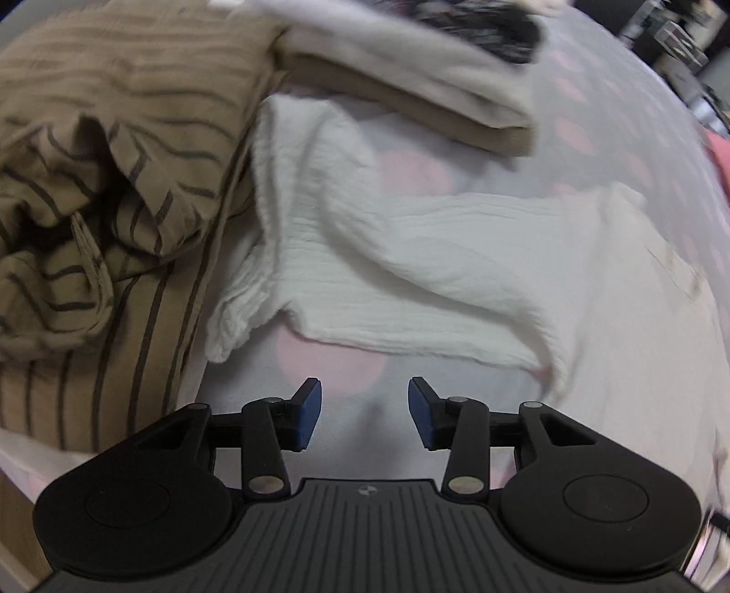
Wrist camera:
**Question:** Is point <173, 497> set back farther from the camera than point <456, 53>?
**Answer:** No.

**Question:** How far off is point <591, 236> from whoever took this picture? Tell me briefly.
**Answer:** It's 30.2 centimetres away.

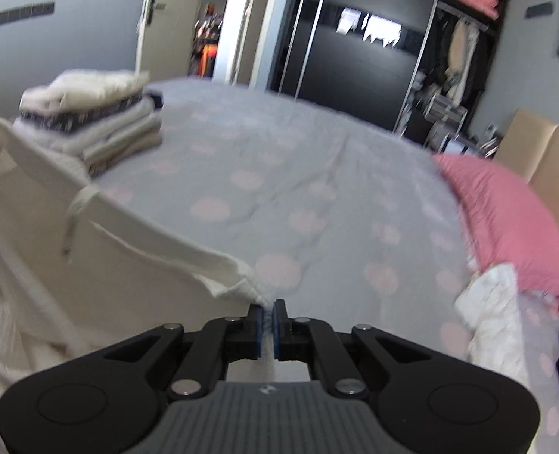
**Question:** Is point <303, 30> set back farther from the camera than point <182, 72>?
**Answer:** No.

**Question:** How far off is point <257, 214> from whoever took this picture? Tell me briefly.
**Answer:** It's 53.4 centimetres away.

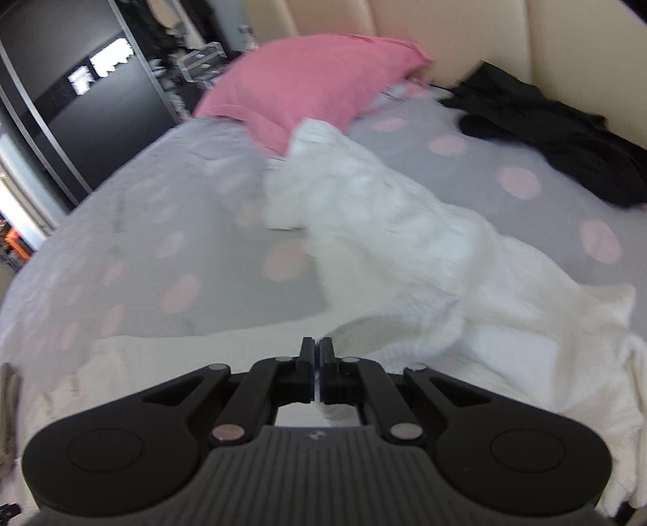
**Question:** Is point <161, 243> set back farther from the camera than point <261, 141>?
**Answer:** No.

**Question:** How far off is point <564, 191> from whoever took this picture? Tell me briefly.
**Answer:** It's 31.9 centimetres away.

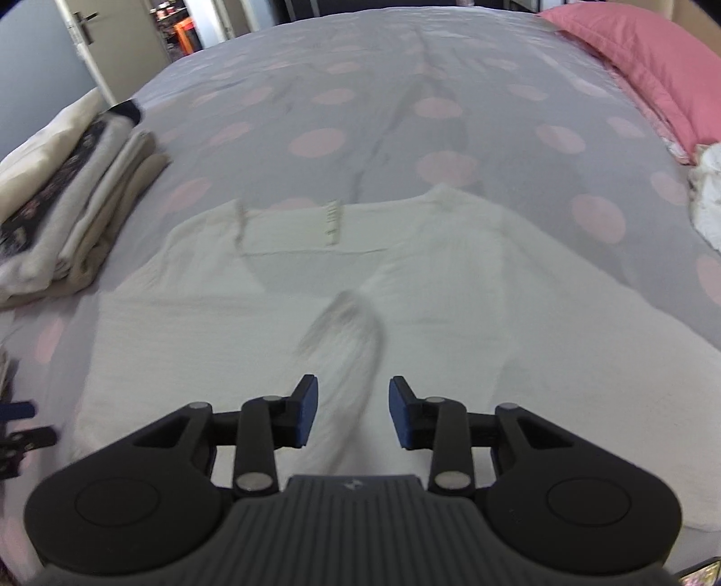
**Question:** Is point <546, 429> set back farther from the camera than point <349, 284>?
**Answer:** No.

**Question:** How far off is point <601, 176> from whoever took this picture? Tell me briefly.
**Answer:** It's 31.0 centimetres away.

